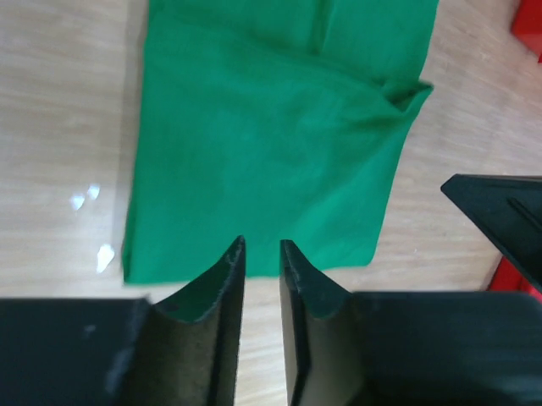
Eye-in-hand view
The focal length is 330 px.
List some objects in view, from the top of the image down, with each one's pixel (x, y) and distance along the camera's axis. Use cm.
green cloth: [268, 122]; 22.8 cm
black plastic part: [507, 210]; 19.6 cm

